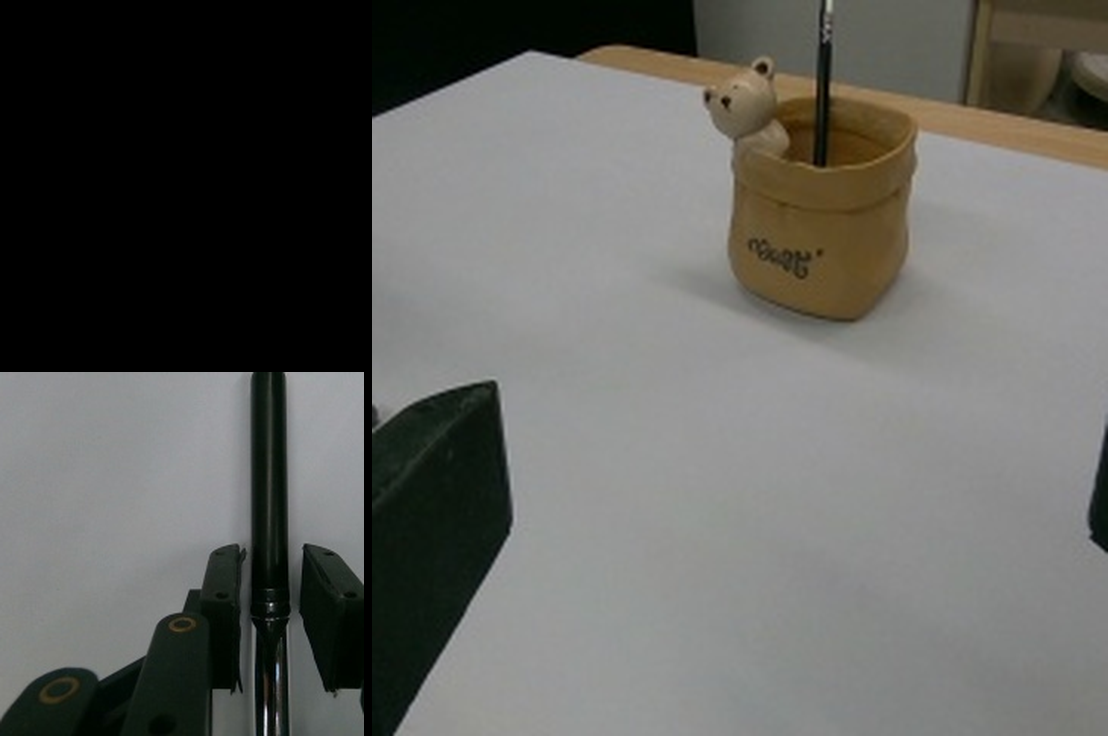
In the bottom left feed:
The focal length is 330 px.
the black pen at column 267, row 471 distance from viewpoint (inches) = 3.6
camera range to pixel column 78, row 393 (inches) = 4.9
distance from camera to pixel column 301, row 427 (inches) = 4.3
pixel column 213, row 433 depth (inches) = 4.5
pixel column 59, row 427 camera range (inches) = 4.9
